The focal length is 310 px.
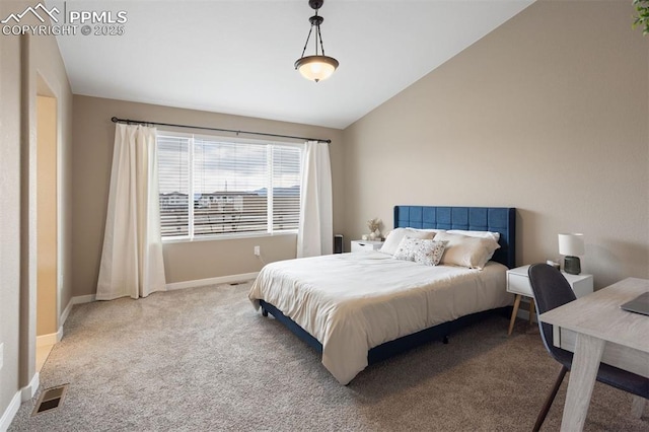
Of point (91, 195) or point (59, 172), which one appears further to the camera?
point (91, 195)

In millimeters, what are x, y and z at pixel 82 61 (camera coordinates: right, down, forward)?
(-2530, -1618, 3229)

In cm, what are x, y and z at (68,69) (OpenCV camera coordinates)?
(-276, -158, 333)

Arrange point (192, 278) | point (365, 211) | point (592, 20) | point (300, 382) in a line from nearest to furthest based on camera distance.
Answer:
point (300, 382)
point (592, 20)
point (192, 278)
point (365, 211)

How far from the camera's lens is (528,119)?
3.24 metres

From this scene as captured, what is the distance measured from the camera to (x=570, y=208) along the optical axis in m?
2.96

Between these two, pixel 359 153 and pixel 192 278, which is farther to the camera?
pixel 359 153

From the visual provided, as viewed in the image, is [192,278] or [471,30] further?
[192,278]

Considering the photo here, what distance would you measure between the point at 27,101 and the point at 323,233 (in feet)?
13.8

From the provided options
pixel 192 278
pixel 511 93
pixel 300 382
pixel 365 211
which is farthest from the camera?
pixel 365 211

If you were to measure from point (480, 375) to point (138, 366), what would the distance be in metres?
2.57

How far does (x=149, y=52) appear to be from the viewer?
3.22m

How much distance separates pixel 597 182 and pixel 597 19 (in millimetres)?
1430

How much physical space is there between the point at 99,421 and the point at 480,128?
4.30m

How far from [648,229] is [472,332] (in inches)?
64.9

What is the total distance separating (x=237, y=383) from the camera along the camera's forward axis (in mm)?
2158

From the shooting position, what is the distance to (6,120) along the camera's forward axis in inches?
66.8

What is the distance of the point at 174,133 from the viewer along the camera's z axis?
4.38m

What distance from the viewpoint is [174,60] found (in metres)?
3.40

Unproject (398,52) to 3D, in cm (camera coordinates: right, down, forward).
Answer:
(88, -195, 368)

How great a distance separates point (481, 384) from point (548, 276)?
89cm

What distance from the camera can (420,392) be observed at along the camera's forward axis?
6.66 ft

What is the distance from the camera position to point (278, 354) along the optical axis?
2562 millimetres
